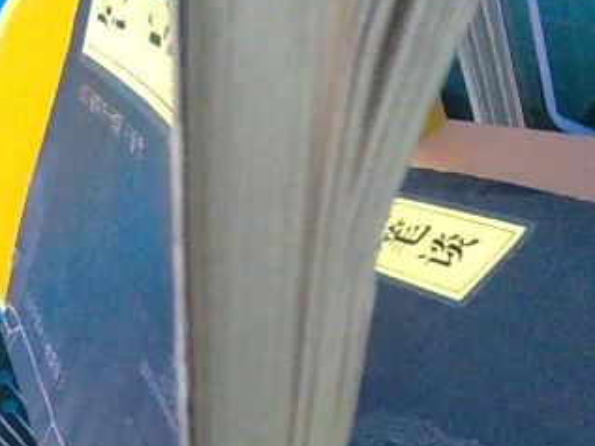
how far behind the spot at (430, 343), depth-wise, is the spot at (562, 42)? 54.8 cm.
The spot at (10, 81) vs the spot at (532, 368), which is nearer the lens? The spot at (532, 368).
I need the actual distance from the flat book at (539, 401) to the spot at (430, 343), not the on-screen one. 3.5 cm.
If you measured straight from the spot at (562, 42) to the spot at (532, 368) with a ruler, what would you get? 63.2 cm.
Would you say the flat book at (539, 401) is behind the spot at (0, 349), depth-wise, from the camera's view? No.
